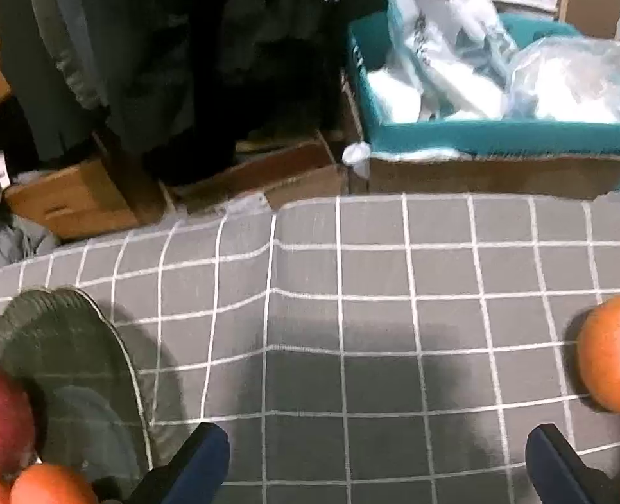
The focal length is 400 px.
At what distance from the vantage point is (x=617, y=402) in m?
0.140

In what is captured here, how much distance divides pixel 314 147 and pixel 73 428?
0.553 meters

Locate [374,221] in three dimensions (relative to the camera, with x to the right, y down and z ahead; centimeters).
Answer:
(3.9, -1.9, 23.7)

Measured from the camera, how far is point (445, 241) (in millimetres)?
227

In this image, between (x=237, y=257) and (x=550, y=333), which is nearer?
(x=550, y=333)

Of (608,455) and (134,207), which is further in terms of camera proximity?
(134,207)

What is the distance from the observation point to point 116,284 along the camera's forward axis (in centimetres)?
25.3

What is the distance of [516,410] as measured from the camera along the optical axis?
6.81 inches

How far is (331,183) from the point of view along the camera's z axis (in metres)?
0.612

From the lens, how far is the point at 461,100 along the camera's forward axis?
385 mm

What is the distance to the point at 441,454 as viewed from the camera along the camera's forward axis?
6.47 inches

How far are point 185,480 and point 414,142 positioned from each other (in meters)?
0.341

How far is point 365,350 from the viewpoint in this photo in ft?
0.649

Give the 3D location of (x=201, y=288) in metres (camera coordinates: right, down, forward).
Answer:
(-0.067, 0.021, 0.236)

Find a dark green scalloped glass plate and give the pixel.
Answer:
(56, 332)

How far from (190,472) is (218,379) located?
0.119m

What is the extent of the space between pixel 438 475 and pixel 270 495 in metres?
0.081
